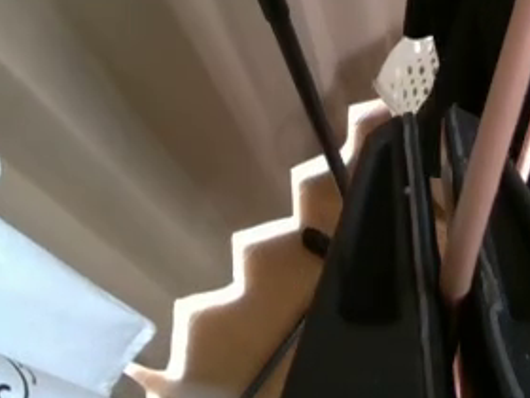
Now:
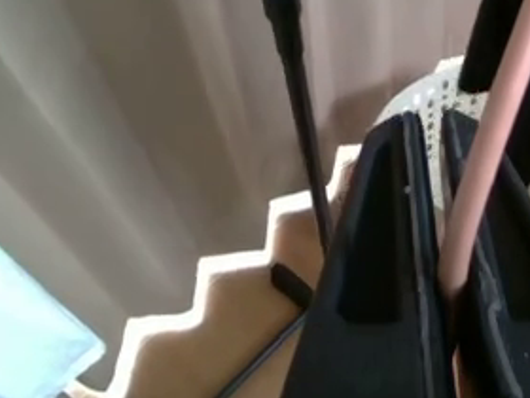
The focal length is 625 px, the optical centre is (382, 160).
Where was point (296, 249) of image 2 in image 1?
[322, 211]
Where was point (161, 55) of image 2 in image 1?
[158, 41]
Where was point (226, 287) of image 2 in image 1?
[262, 257]
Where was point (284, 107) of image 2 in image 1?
[288, 74]
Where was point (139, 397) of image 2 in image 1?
[196, 371]
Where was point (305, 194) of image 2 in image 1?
[321, 158]
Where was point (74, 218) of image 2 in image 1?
[104, 211]
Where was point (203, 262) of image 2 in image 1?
[236, 236]
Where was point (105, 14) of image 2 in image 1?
[96, 8]
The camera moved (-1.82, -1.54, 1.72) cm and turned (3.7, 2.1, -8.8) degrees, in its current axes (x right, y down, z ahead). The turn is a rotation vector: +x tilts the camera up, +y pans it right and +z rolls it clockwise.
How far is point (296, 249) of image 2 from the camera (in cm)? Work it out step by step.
In image 1: (322, 211)
Lens distortion: small
Without the rotation = (322, 211) rotated by (-3.7, -2.1, 8.8) degrees = (288, 240)
Parallax in y = 240 - 249 = -9 px, too small to triangulate
Estimated depth ~ 132.9 cm
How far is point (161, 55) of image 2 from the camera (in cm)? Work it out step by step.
In image 1: (158, 41)
Lens distortion: small
Without the rotation = (158, 41) rotated by (-3.7, -2.1, 8.8) degrees = (153, 46)
Parallax in y = 46 - 55 = -9 px, too small to triangulate
Estimated depth ~ 83.9 cm
